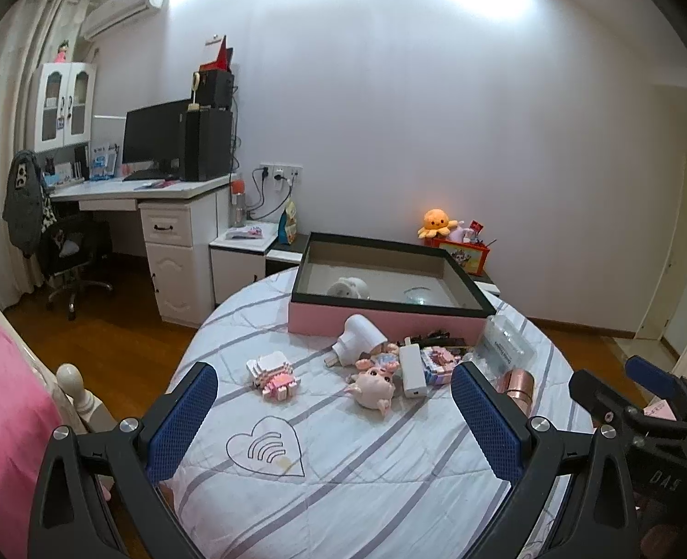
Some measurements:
Camera distance of the white plug at (359, 336) (m)? Digits only. Answer: 0.304
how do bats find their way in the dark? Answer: Many bats use echolocation, listening for echoes of their own calls.
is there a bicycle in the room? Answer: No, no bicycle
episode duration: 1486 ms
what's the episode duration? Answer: 1486 ms
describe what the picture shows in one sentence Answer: A bedroom with a striped white quilted surface holding small toys and a pink open box, with a computer desk behind it and gripper jaws in the foreground.
So how far is the spot at (412, 371) from the pig doll at (373, 387) (m)? Digits only. Answer: 0.046
Tell me whether the spot at (412, 371) is closer to the camera than point (234, 486). Answer: no
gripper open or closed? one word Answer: Open
depth check: the striped white cloth at (339, 463) beyond the pink block toy at (276, 381)? Answer: no
